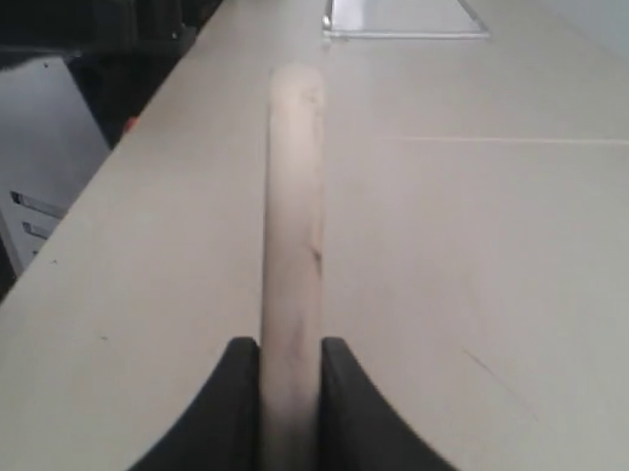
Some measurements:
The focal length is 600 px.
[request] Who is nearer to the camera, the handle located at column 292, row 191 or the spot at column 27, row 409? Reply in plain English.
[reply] The handle located at column 292, row 191 is the nearer one.
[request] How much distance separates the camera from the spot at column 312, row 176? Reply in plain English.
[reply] It's roughly 3.9 in from the lens.
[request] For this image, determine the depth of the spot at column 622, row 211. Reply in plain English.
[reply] The camera is 22.4 in from the spot at column 622, row 211.
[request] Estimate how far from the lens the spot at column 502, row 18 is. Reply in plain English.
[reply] 46.7 in or so.
